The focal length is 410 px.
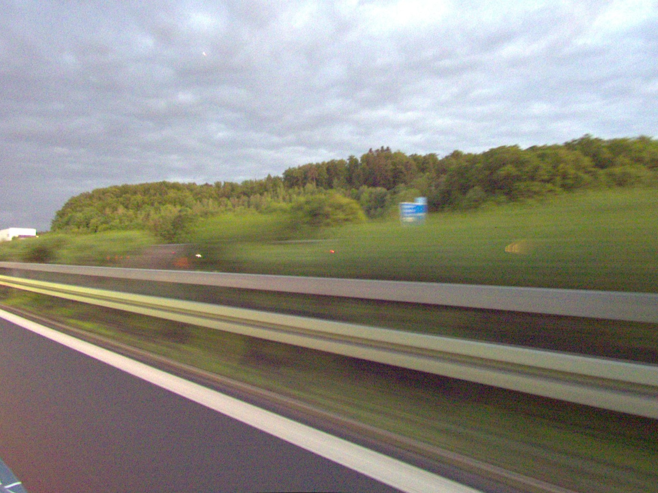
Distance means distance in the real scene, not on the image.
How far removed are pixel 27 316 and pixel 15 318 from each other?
335 mm

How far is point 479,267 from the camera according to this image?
3484 millimetres

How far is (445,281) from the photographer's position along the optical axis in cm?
395

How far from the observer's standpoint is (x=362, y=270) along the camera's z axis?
4334 mm

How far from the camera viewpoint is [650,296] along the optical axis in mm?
2743

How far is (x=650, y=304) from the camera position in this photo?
2.74m

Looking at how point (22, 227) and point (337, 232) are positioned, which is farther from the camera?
point (22, 227)

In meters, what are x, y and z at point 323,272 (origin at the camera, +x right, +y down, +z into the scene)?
(-0.07, 0.28, 4.61)

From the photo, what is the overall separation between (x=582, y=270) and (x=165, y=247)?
397 inches

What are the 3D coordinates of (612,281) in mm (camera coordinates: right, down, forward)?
(2062, 246, 3123)

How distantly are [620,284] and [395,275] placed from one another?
70.1 inches

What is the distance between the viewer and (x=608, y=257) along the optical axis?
3.11 metres

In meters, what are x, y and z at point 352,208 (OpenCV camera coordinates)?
(4.22, -6.74, 76.03)

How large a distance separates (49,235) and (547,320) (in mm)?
18497

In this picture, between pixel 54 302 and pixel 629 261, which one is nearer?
pixel 629 261

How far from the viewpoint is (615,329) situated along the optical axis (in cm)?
319

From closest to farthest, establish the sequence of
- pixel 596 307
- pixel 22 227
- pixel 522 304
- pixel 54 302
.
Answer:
1. pixel 596 307
2. pixel 522 304
3. pixel 54 302
4. pixel 22 227

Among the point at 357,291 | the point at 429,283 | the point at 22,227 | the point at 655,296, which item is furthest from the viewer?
the point at 22,227

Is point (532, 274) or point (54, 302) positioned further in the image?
point (54, 302)

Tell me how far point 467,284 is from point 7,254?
56.9ft

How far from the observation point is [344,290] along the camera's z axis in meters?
4.35

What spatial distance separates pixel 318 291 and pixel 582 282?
2.38 meters

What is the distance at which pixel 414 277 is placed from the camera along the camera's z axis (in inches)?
161
